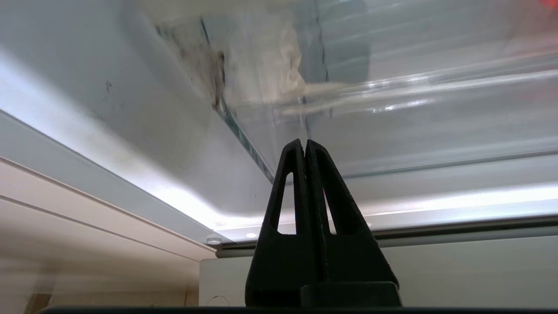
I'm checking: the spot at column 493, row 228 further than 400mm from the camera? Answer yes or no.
no

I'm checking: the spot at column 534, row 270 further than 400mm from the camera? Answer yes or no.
no

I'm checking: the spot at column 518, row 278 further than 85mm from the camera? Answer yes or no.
yes

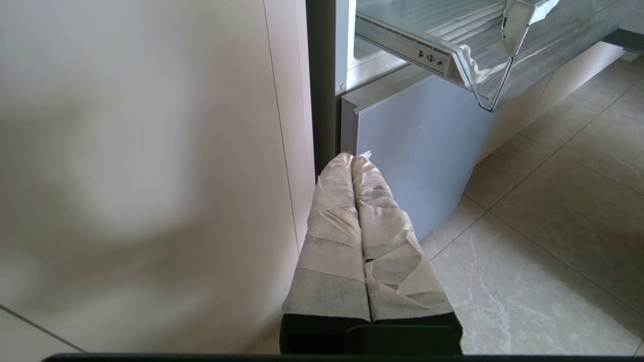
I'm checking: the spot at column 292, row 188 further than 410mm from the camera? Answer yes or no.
yes

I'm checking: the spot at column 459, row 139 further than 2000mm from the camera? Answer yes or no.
no

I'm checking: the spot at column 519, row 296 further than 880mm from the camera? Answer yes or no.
yes

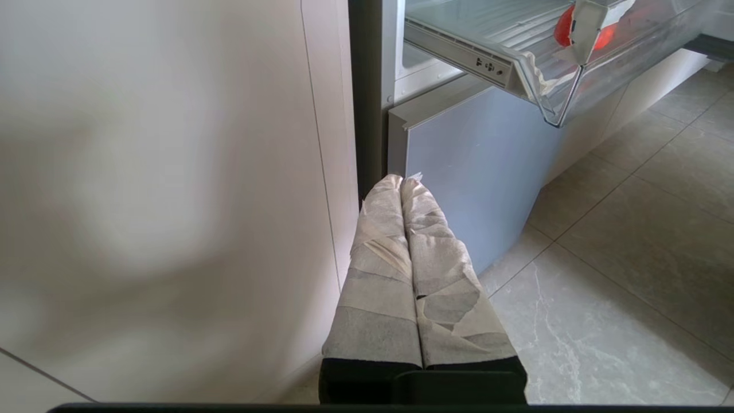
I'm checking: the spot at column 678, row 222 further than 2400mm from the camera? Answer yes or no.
no

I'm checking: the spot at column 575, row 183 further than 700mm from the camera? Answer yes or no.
yes

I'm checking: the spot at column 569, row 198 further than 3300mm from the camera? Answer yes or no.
no

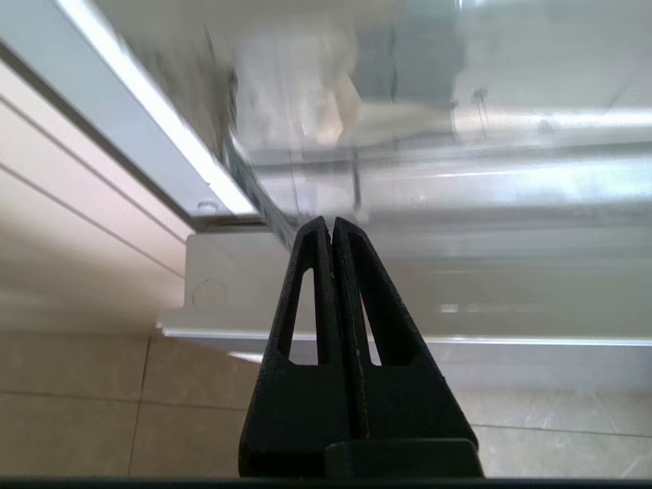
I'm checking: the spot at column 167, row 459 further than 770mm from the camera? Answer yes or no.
yes

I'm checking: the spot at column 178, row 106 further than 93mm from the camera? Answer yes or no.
yes

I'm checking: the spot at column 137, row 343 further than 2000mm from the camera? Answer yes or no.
no

